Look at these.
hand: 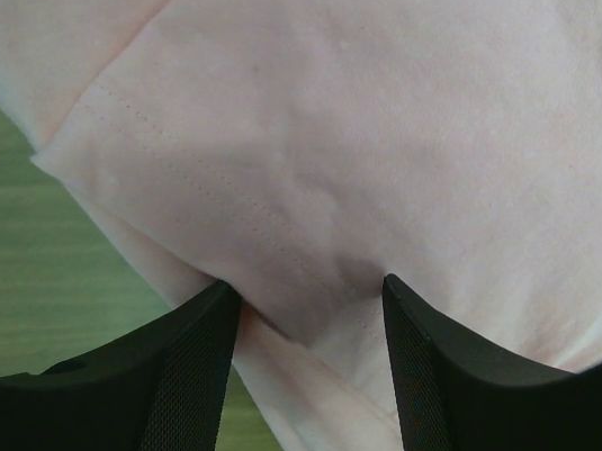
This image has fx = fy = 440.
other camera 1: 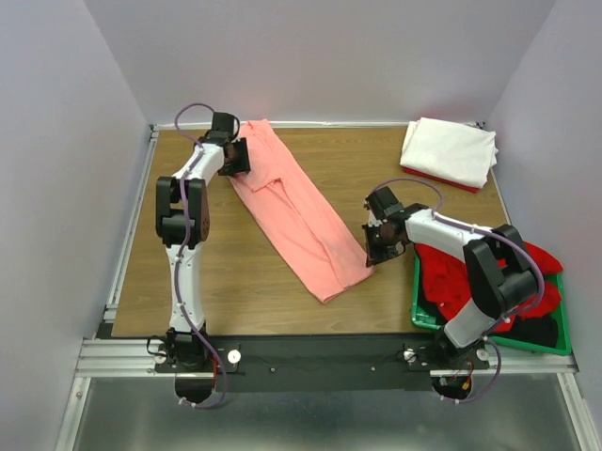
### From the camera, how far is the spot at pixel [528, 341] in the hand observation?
approximately 16.5 centimeters

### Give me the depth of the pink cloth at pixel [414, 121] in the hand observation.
approximately 13.6 centimeters

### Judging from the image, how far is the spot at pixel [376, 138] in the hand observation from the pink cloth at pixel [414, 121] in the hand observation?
approximately 1.4 centimeters

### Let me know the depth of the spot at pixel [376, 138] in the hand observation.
approximately 13.5 centimeters

